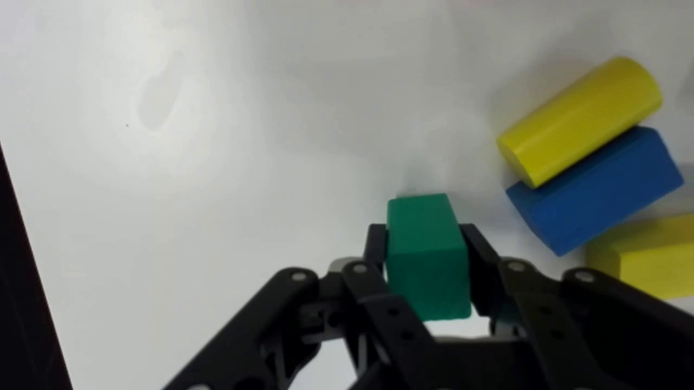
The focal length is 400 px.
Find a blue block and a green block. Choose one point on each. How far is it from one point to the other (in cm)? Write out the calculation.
Blue block: pixel (602, 190), depth ≈ 17.0 cm
Green block: pixel (428, 281), depth ≈ 14.6 cm
Gap across the image ≈ 8.6 cm
Depth gap = 17.0 - 14.6 = 2.4 cm
Total distance = √(gap across the image² + depth gap²) = √(8.6² + 2.4²) = 8.9 cm
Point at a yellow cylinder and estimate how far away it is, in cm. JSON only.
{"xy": [580, 122], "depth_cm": 16.5}
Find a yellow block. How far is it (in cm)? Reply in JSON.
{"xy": [656, 258], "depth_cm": 17.9}
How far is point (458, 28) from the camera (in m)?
0.181
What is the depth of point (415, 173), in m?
0.203
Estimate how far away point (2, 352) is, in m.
0.901
